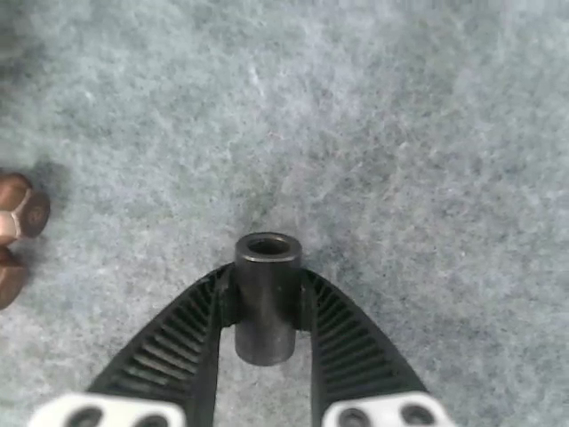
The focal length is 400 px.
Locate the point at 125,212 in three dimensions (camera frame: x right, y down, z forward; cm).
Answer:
(-5.2, -0.1, 12.4)

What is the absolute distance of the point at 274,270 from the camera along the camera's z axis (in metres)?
0.11

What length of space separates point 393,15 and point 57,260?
126 millimetres

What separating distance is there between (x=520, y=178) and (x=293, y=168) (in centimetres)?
7.2

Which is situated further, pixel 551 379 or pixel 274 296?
pixel 551 379

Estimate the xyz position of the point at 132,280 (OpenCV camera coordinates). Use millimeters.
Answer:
(-51, 21, 127)

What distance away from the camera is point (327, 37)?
0.389 feet

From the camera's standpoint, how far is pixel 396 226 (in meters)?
0.13

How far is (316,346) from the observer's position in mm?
94

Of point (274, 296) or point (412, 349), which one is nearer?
point (274, 296)

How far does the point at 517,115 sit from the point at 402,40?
43mm

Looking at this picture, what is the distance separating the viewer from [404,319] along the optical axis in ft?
0.44

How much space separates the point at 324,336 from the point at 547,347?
9.1cm

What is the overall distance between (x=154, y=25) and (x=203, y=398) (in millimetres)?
101

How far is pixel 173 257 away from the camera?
0.415 feet

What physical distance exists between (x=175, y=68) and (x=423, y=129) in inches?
3.03

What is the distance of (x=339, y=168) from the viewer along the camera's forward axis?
0.12 metres

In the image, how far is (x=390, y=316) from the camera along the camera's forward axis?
0.13m

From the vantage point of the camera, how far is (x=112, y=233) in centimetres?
12.5

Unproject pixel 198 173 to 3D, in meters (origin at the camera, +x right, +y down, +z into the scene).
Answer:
(-0.029, -0.013, 0.123)
